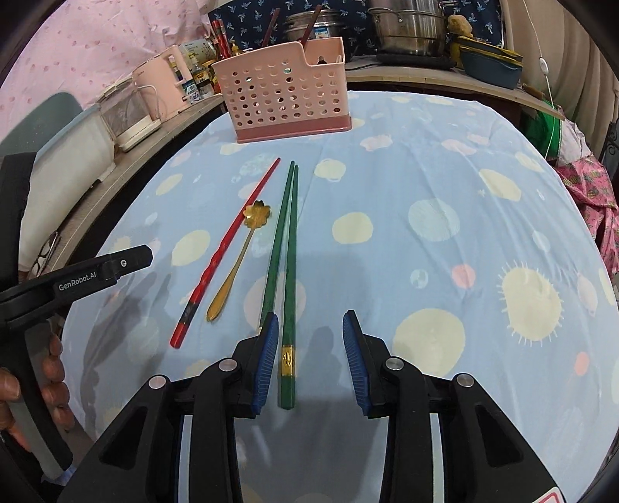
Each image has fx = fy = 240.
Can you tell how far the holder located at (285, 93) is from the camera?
10.8 inches
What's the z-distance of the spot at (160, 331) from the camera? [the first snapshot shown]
6.6 inches
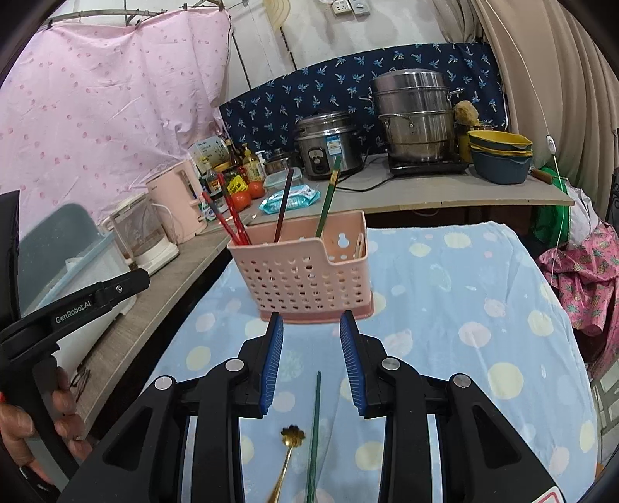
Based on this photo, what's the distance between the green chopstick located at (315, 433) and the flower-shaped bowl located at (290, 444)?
1.3 inches
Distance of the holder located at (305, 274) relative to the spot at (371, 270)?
6.5 inches
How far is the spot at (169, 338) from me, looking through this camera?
18.1 inches
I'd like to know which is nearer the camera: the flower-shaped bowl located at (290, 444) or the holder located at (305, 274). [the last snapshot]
the flower-shaped bowl
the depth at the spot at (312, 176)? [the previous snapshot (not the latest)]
9.7 inches
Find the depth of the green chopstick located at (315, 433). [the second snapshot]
8.7 inches
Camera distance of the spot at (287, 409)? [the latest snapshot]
10.0 inches
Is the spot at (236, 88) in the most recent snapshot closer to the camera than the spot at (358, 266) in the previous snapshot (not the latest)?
no
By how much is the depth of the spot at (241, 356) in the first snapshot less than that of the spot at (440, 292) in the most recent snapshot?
10.1 inches
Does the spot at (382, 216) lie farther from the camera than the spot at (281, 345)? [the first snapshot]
yes
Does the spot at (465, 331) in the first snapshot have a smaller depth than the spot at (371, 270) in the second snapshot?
yes
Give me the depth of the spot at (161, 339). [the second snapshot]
17.3 inches
